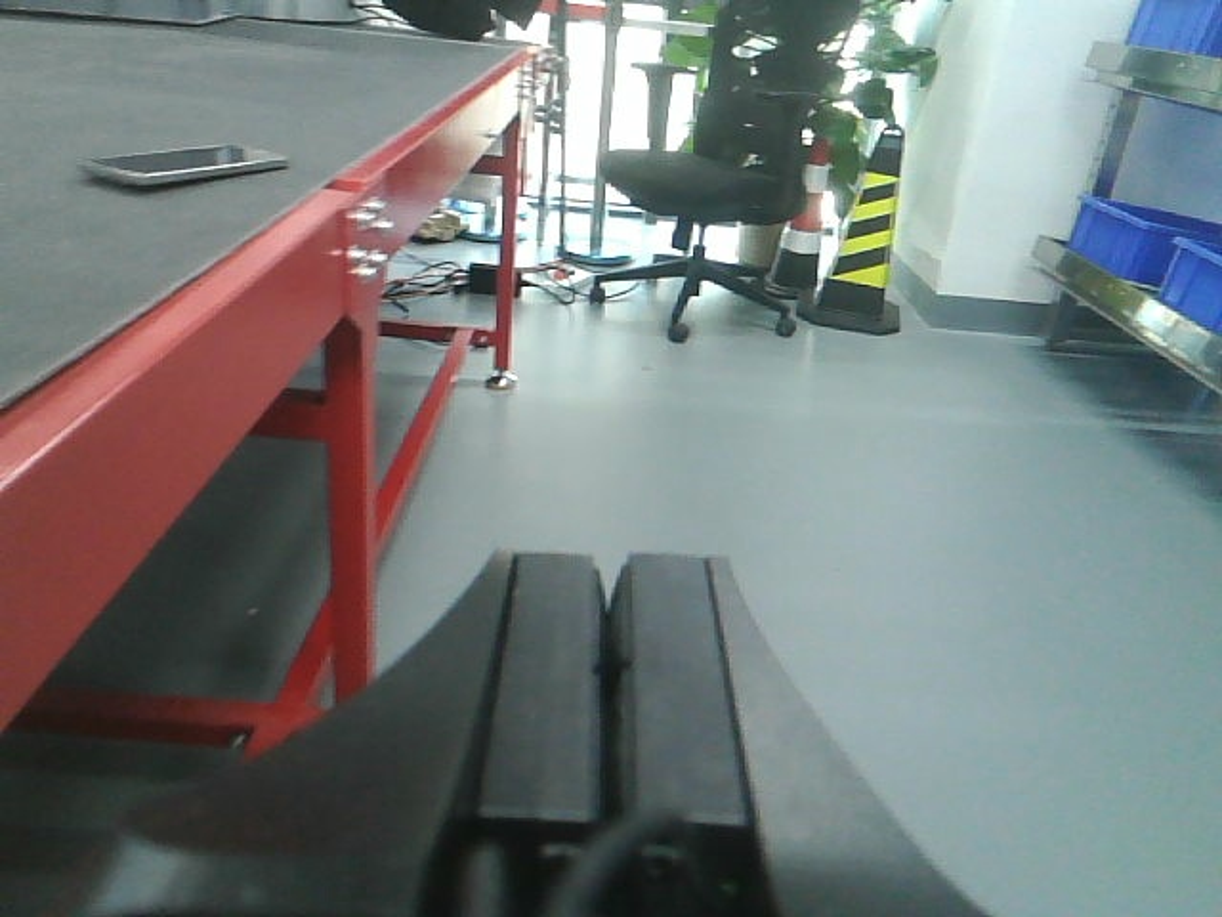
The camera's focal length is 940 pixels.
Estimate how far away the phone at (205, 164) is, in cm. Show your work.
True size ≈ 15.5 cm
Edge pixels: (87, 177), (281, 156)
Size in the image = √((281 − 87)² + (177 − 156)²) = 195 px
Depth = focal length × true size ÷ size in the image = 940 × 15.5 ÷ 195 = 74.7 cm
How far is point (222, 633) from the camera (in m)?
1.463
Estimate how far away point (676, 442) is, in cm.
217.3
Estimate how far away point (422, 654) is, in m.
0.099
